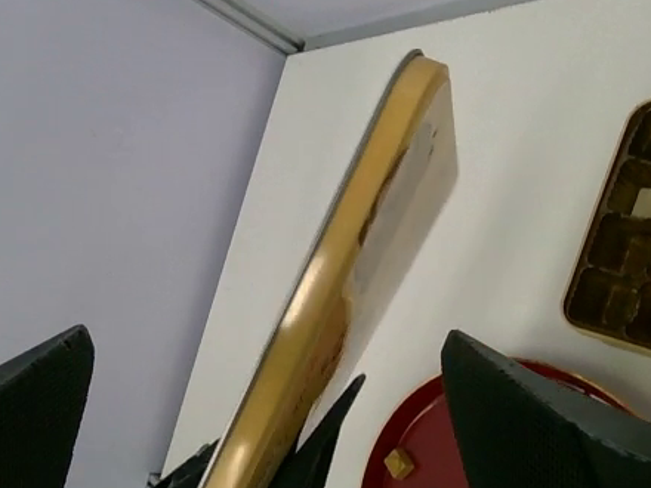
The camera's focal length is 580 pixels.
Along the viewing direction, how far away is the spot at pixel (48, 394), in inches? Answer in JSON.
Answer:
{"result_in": 4.5}
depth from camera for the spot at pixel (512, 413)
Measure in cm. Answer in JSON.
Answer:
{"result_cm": 10.8}
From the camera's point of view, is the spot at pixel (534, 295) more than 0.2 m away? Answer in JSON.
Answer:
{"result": true}
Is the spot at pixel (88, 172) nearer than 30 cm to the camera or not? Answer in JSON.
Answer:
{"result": false}
